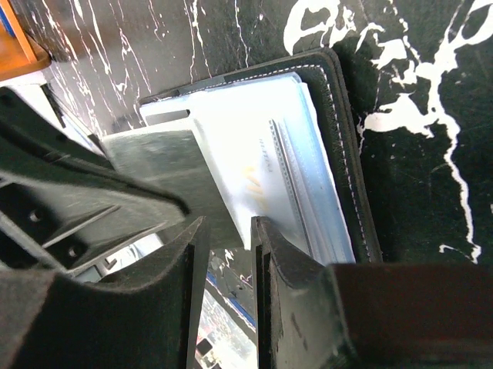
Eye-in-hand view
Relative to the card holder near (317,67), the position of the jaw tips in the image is lower.
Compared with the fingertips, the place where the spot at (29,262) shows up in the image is lower.
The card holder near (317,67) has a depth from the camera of 3 inches.
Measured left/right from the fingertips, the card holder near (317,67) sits 1 inch right.
